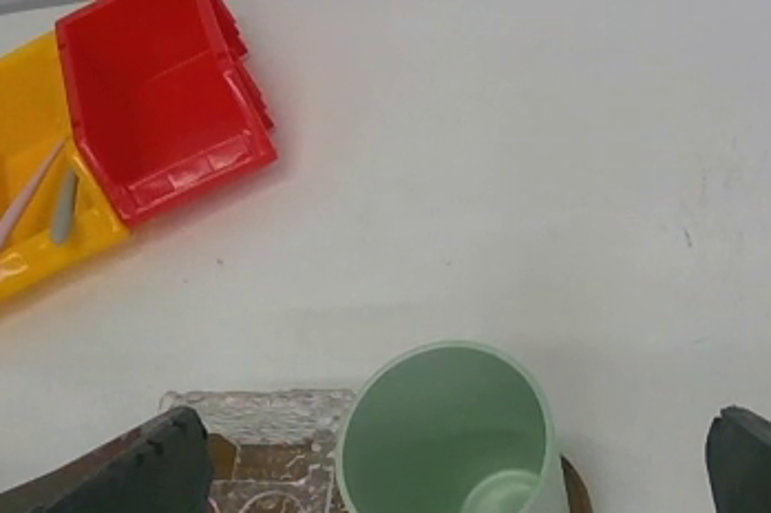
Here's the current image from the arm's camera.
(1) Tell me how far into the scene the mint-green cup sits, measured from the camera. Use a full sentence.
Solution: Seen from the camera, the mint-green cup lies at a depth of 40.8 cm.
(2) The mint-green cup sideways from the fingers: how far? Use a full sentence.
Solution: To line the gripper up with the mint-green cup, it needs to move 0.8 cm left.
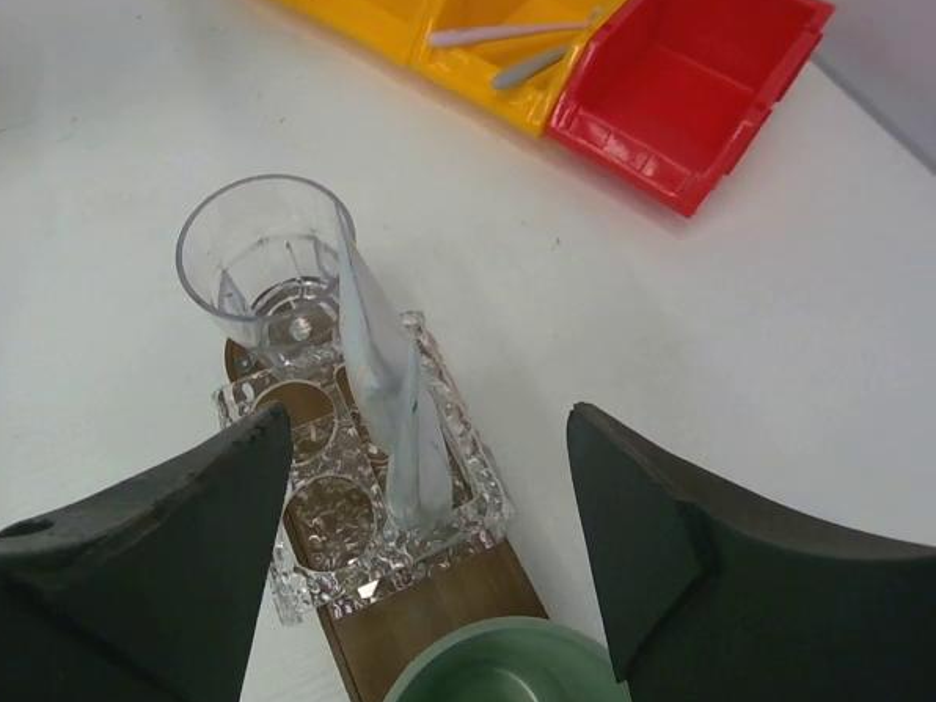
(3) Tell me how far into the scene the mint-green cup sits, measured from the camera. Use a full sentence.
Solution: Seen from the camera, the mint-green cup lies at a depth of 27.7 cm.
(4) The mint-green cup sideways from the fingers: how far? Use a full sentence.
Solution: To line the gripper up with the mint-green cup, it needs to move 1.9 cm right.
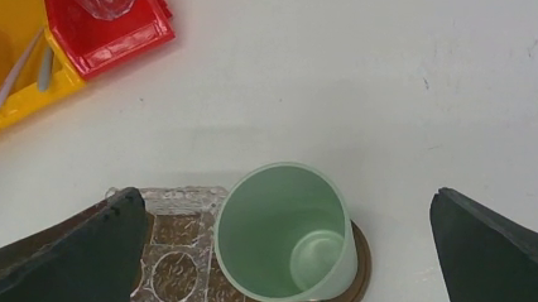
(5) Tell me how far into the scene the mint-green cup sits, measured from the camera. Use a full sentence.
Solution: Seen from the camera, the mint-green cup lies at a depth of 39.7 cm.
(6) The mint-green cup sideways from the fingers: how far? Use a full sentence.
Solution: To line the gripper up with the mint-green cup, it needs to move 0.6 cm left.
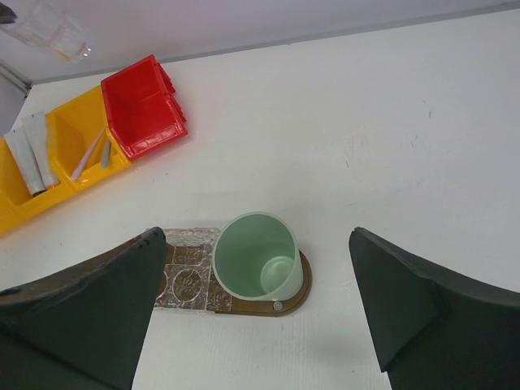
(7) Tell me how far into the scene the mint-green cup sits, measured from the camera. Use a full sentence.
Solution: Seen from the camera, the mint-green cup lies at a depth of 40.7 cm.
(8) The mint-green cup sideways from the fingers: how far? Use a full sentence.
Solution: To line the gripper up with the mint-green cup, it needs to move 0.4 cm left.
